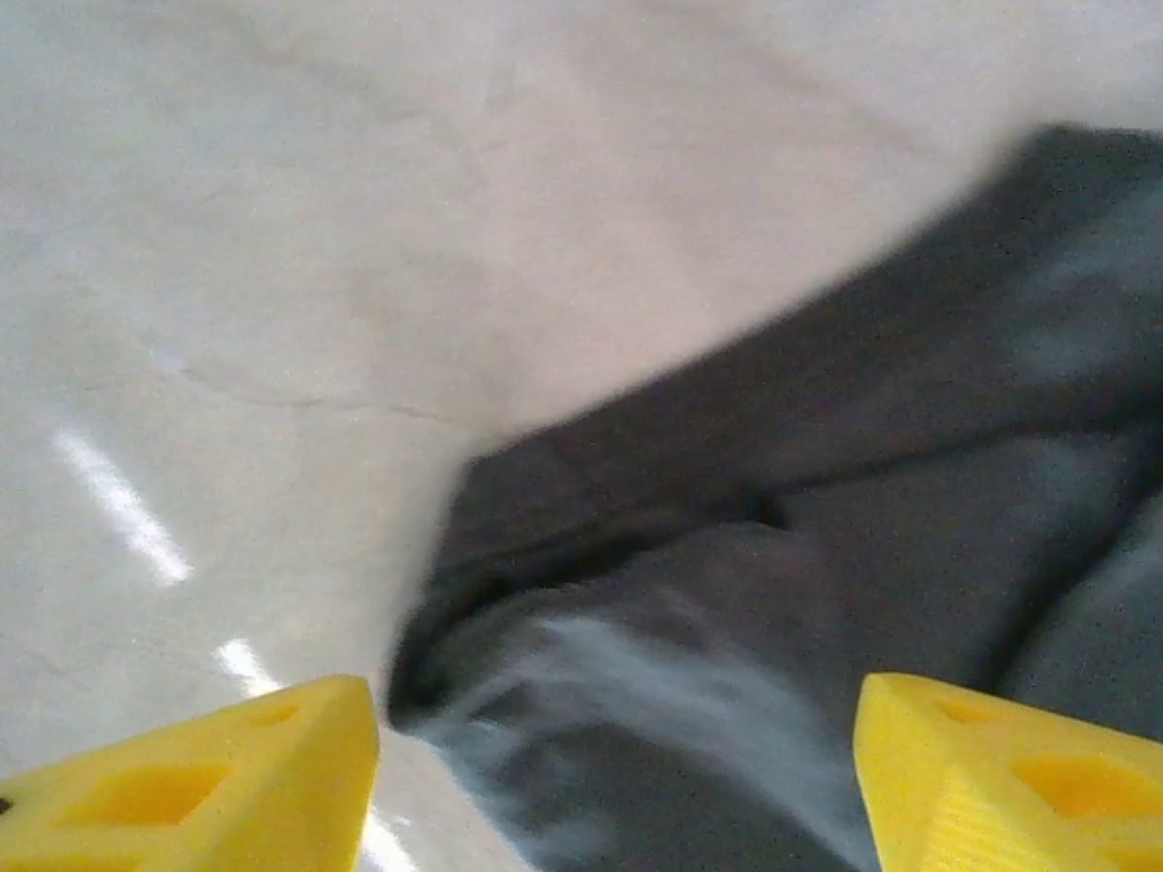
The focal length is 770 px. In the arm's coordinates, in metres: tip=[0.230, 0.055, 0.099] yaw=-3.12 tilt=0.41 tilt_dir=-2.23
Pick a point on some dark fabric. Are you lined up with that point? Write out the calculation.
Dark fabric: pixel (963, 472)
Going straight down, the gripper lands at: (515, 536)
Gap right in the image ≈ 0.118 m
Gap up in the image ≈ 0.007 m
Image right, in the arm's axes = (cos(yaw), sin(yaw)) = (cos(-3.12), sin(-3.12)) = (-1.000, -0.022)
Image up, in the arm's axes = (-sin(yaw), cos(yaw)) = (0.022, -1.000)
Move = gap right × image right + gap up × image up = 0.118 × (-1.000, -0.022) + 0.007 × (0.022, -1.000) = (-0.118, -0.010) m
New position = tip + move = (0.230, 0.055) + (-0.118, -0.010) = (0.112, 0.045) m
Distance to move = √((-0.118)² + (-0.010)²) = 0.118 m
Lined up (within 0.02 m)? 0.118 ≥ 0.02, so no
